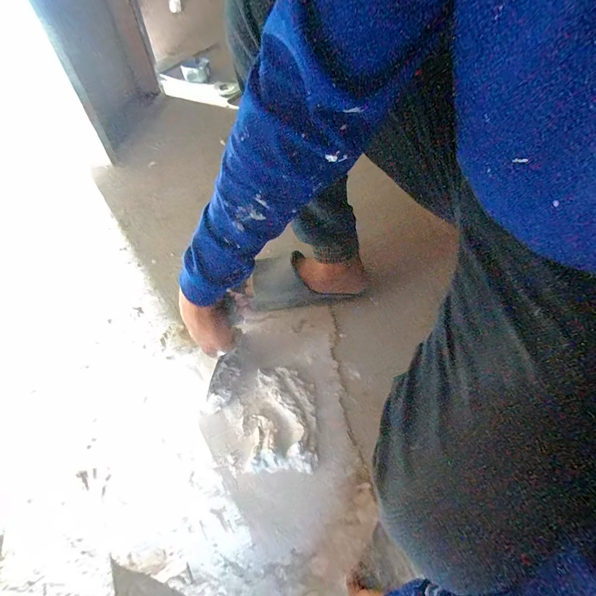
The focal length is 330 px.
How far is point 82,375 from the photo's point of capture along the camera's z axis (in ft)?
1.901

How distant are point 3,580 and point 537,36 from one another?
843mm

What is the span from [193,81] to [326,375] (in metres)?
1.141

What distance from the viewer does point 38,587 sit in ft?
1.406

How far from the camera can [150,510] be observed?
18.47 inches

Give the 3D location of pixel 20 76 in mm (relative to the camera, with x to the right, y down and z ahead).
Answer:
(-903, -721, 1071)

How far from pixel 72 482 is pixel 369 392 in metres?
0.485

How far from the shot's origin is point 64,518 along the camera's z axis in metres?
0.472

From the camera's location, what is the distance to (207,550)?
450 millimetres

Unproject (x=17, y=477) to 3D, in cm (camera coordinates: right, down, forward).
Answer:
(-42.0, 26.9, 49.4)

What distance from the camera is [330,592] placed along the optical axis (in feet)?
1.405

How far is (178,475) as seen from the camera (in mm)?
494

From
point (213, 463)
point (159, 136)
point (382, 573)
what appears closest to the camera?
point (382, 573)

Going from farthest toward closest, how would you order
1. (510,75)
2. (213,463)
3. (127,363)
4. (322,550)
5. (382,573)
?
1. (127,363)
2. (213,463)
3. (322,550)
4. (382,573)
5. (510,75)

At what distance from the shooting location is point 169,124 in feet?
3.347

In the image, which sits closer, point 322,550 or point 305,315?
point 322,550

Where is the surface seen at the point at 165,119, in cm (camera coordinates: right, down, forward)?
(-41.1, -55.4, 102.1)

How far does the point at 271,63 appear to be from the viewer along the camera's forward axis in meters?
0.260

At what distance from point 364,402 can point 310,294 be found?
22.4 cm

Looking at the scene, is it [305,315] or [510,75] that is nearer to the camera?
[510,75]

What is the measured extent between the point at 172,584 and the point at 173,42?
1987 mm

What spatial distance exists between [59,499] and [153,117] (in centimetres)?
100.5

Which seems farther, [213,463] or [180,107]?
[180,107]
